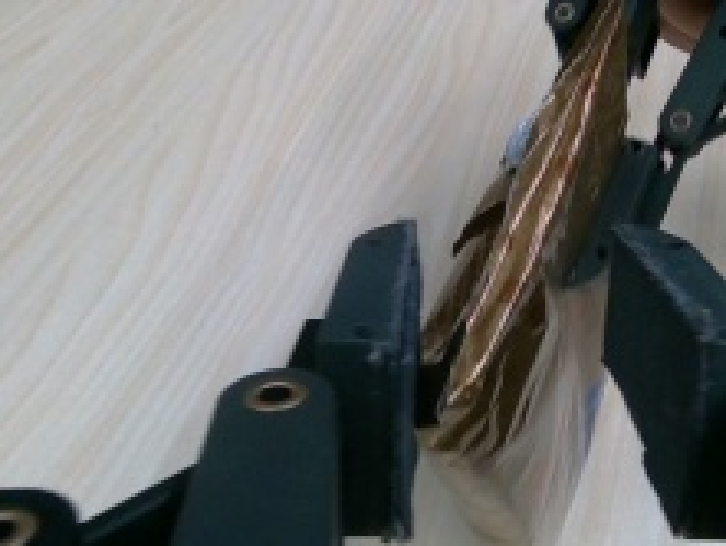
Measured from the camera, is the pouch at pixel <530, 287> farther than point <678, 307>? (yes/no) yes
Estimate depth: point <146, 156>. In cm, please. roughly 37.2 centimetres
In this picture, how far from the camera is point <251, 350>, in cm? roughly 30.6 centimetres
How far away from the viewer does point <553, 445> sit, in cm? roughly 17.6 centimetres
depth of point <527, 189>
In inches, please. roughly 5.1 inches
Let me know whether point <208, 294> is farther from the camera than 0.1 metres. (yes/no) yes
